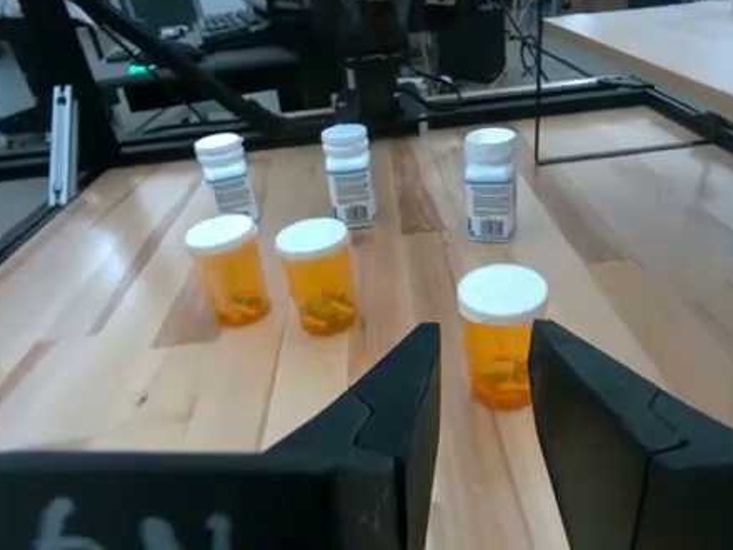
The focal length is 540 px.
Along whichever side is longest, how long is the white bottle at pixel (345, 139)? 9.2 centimeters
Can you tell how far the white bottle at pixel (345, 139) is from the camera? 45.9 centimeters
Would you mind estimating how wide the white cap at pixel (500, 289) is? 4.4 centimeters
